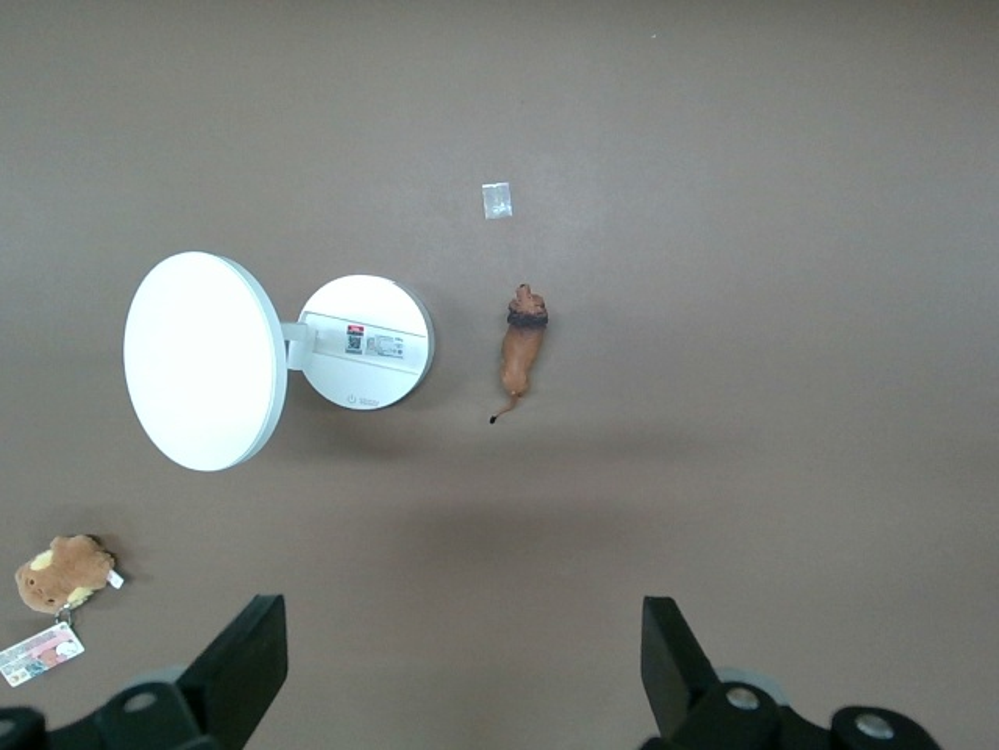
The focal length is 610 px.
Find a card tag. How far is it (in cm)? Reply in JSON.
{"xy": [56, 644], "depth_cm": 60.3}
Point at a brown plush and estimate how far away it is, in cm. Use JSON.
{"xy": [60, 578], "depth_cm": 56.4}
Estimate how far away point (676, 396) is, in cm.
55.6
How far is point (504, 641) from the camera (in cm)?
59.2
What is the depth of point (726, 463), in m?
0.563
